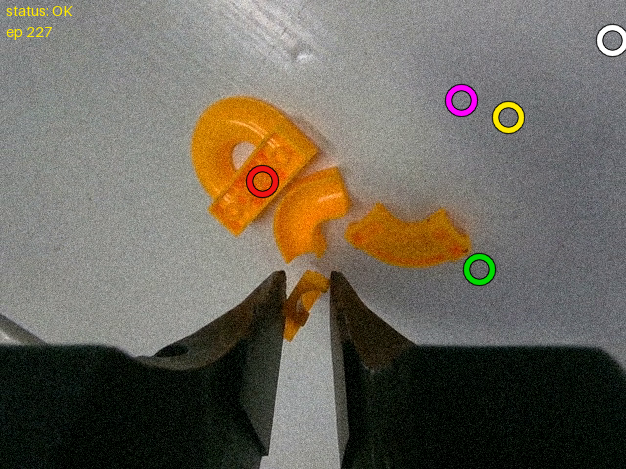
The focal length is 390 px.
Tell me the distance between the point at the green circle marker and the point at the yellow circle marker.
About 0.057 m.

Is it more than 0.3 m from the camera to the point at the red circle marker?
No.

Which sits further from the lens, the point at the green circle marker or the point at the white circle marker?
The point at the green circle marker.

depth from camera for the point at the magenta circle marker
About 0.112 m.

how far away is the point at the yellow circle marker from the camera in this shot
About 0.112 m.

